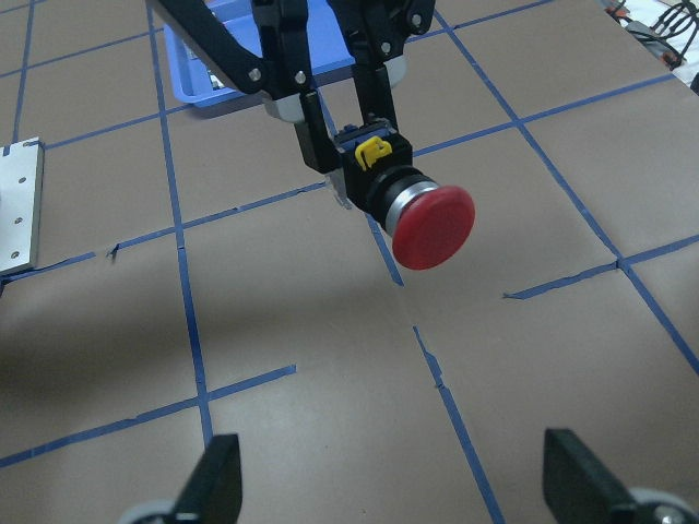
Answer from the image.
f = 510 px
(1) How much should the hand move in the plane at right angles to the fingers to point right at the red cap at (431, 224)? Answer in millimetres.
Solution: The move is 24 millimetres to the right and 68 millimetres up.
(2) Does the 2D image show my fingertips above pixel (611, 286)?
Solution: No.
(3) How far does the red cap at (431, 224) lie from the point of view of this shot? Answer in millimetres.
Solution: About 230 millimetres.
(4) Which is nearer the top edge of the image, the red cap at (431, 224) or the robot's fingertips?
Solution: The red cap at (431, 224) is nearer the top of the image than the robot's fingertips.
